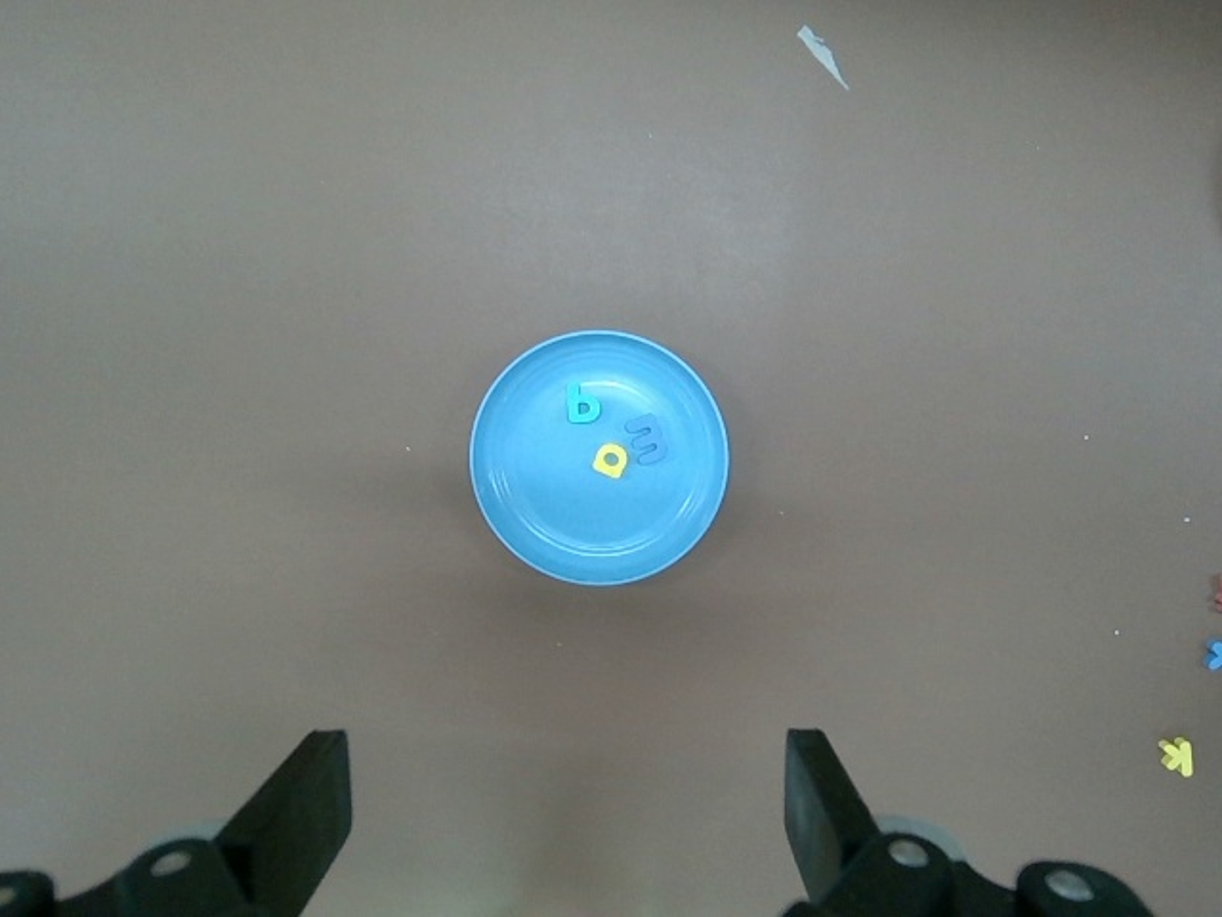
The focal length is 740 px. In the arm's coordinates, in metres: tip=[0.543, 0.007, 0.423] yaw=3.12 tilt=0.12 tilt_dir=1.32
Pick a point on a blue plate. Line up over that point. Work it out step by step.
Blue plate: at (600, 447)
Where the gripper would land: (618, 434)
Offset right in the picture ≈ -0.015 m
Offset up in the picture ≈ -0.010 m
Picture right, in the arm's axes = (cos(yaw), sin(yaw)) = (cos(3.12), sin(3.12)) = (-1.000, 0.022)
Picture up, in the arm's axes = (-sin(yaw), cos(yaw)) = (-0.022, -1.000)
Move = offset right · picture right + offset up · picture up = -0.015 · (-1.000, 0.022) + (-0.010) · (-0.022, -1.000) = (0.015, 0.010) m
Goal = tip + move = (0.543, 0.007) + (0.015, 0.010) = (0.558, 0.017) m
Length of the move = √(0.015² + 0.010²) = 0.018 m
Already lined up (within 0.02 m)? 0.018 < 0.02, so yes
